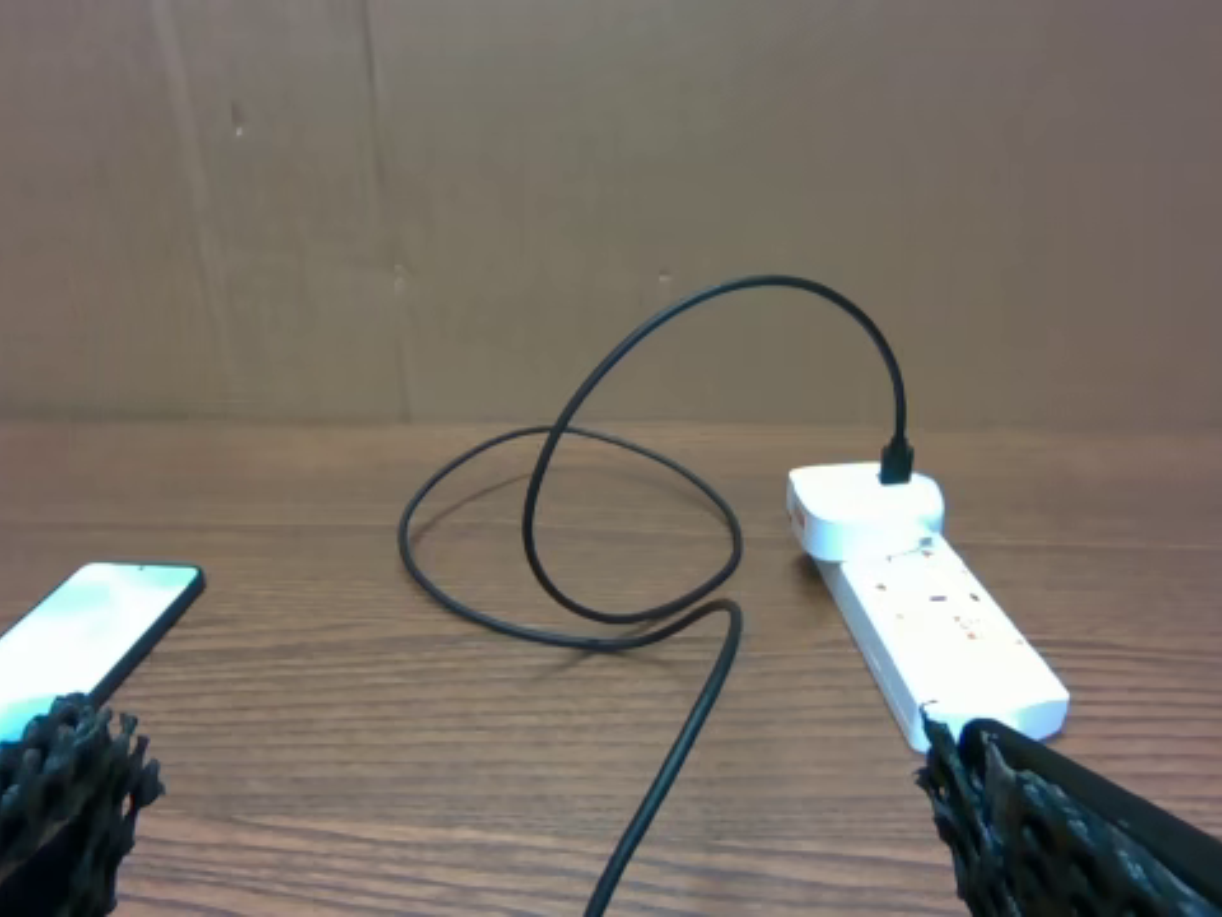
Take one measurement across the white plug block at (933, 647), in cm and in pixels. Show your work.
True span ~ 6.3 cm
Opposite edges: (877, 677), (1001, 613)
Span in pixels = sqrt((1001 - 877)**2 + (677 - 613)**2) = 140 px
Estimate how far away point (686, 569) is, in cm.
44.7
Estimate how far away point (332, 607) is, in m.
0.428
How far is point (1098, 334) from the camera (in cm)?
56.3
